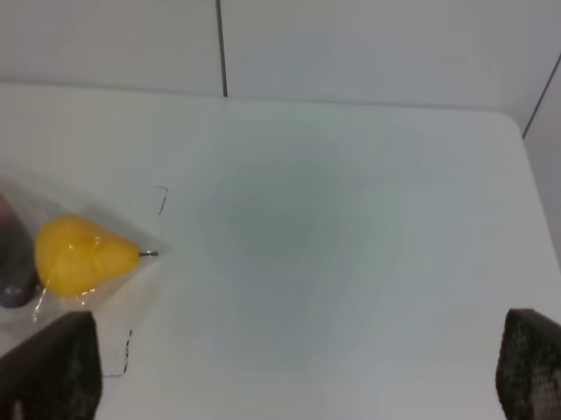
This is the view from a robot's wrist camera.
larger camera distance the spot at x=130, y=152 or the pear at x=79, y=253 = spot at x=130, y=152
